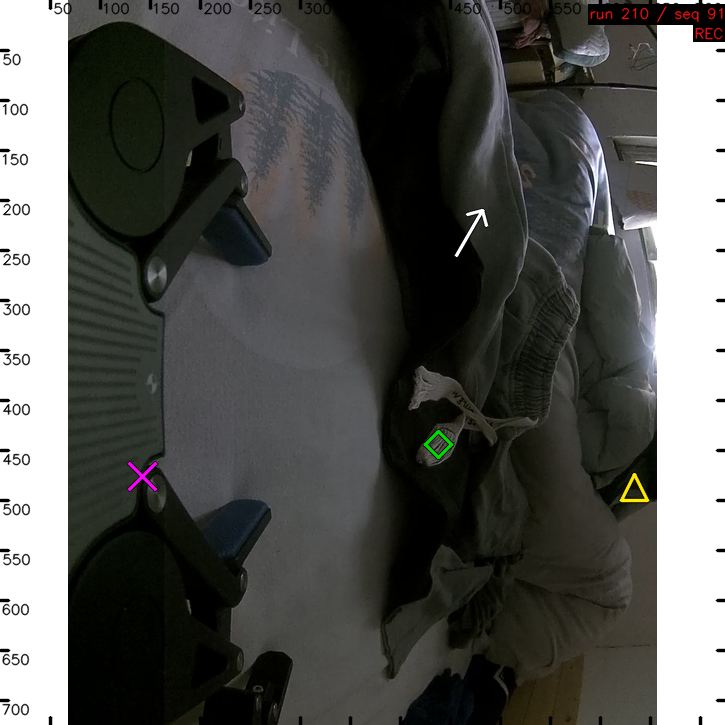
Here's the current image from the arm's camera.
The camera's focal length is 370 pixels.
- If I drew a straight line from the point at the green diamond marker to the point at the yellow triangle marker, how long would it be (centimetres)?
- 60.8 cm.
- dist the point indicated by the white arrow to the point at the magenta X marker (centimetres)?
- 28.9 cm.
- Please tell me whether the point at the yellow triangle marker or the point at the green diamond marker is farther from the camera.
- The point at the yellow triangle marker.
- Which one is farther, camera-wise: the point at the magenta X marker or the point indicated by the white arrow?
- The point indicated by the white arrow.
